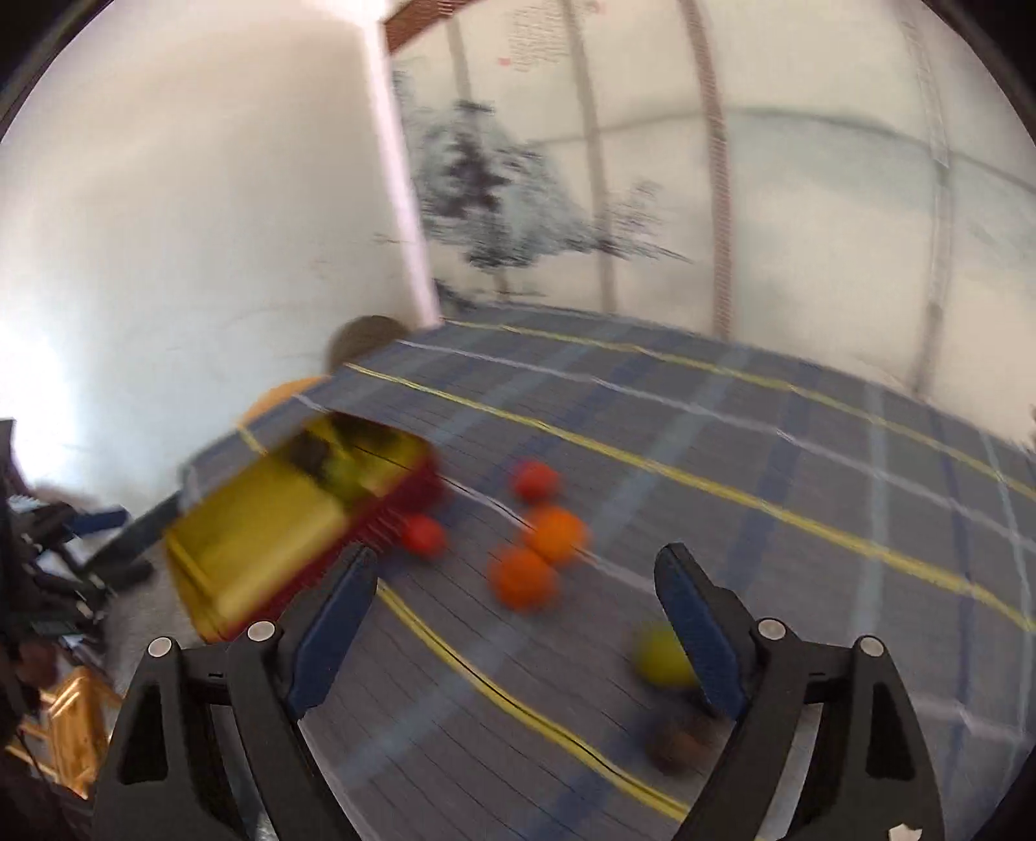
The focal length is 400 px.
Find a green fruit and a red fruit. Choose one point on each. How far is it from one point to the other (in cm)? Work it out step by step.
Green fruit: pixel (660, 658), depth ~ 16.6 cm
Red fruit: pixel (534, 483), depth ~ 29.5 cm
Offset across the image ~ 9.5 cm
Depth offset = 29.5 - 16.6 = 12.9 cm
Distance = sqrt(offset across the image**2 + depth offset**2) = sqrt(9.5**2 + 12.9**2) = 16.0 cm
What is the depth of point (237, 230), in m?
1.166
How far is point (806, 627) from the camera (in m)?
0.174
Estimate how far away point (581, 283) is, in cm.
125.2
